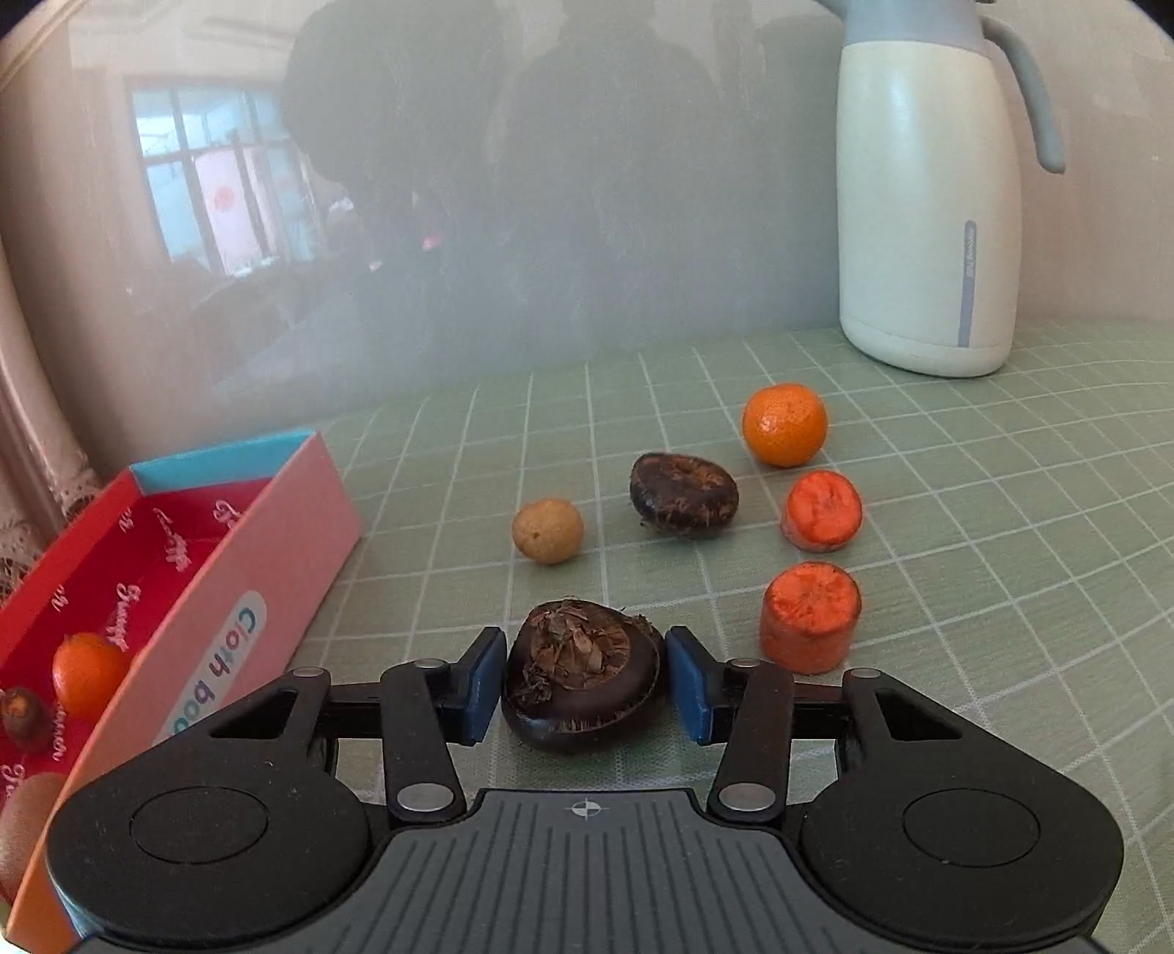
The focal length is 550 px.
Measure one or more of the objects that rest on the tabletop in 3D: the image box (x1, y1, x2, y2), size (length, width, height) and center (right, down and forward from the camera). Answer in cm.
orange cylindrical block: [759, 561, 862, 675], [3.1, 2.7, 2.3], [6.9, 4.6, 15.7] cm

